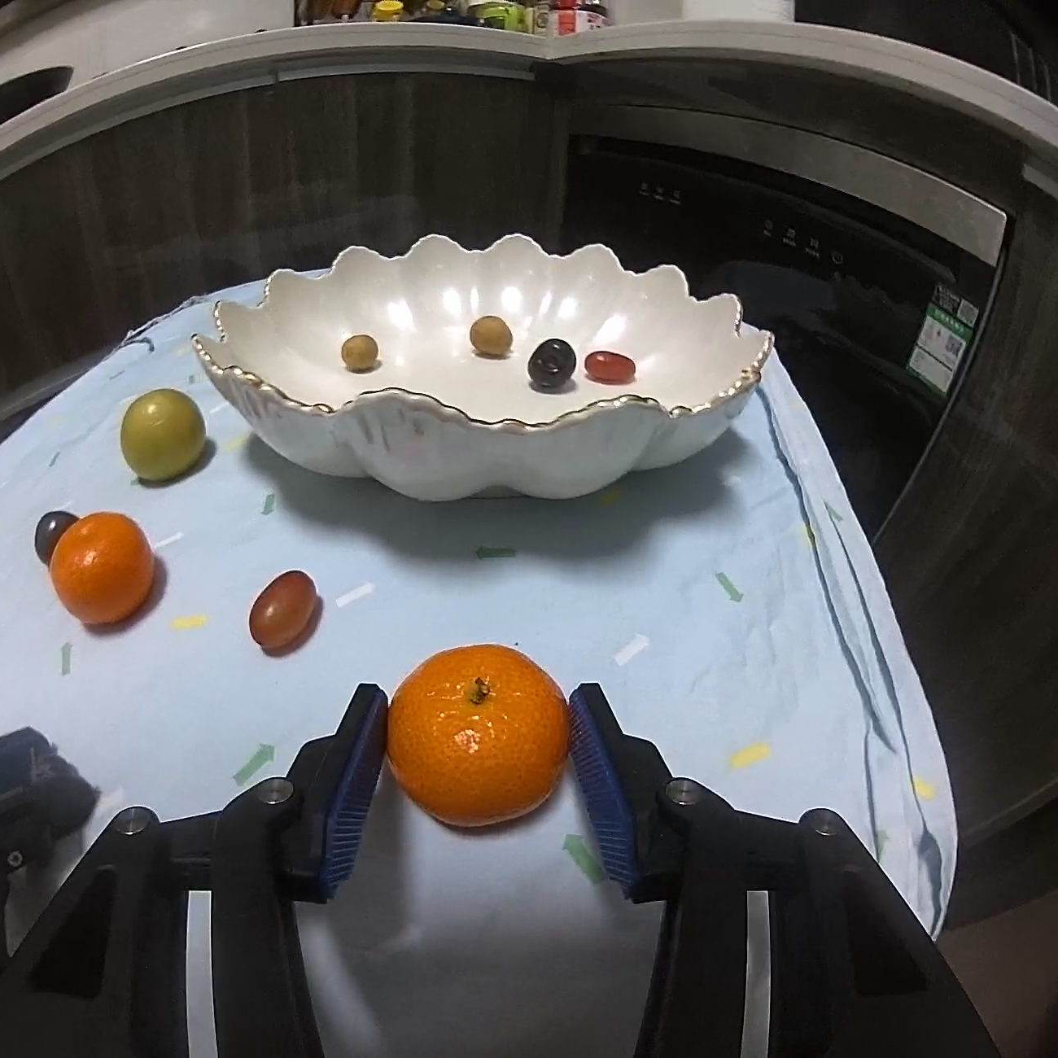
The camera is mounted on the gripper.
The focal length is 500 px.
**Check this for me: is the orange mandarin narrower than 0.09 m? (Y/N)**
Y

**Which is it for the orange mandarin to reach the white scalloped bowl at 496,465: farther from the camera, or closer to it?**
farther

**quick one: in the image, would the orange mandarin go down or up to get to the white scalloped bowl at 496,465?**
up

